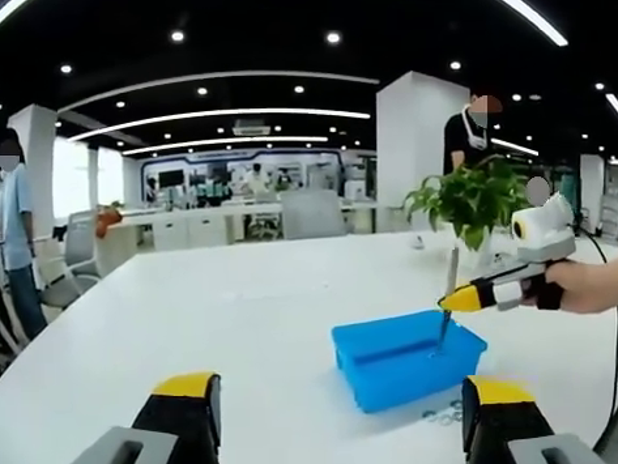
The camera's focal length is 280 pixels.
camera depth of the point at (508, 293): 23.3 centimetres
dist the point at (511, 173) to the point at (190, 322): 89.1 centimetres
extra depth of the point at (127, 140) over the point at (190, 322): 449.9 centimetres
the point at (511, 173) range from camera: 63.0 centimetres
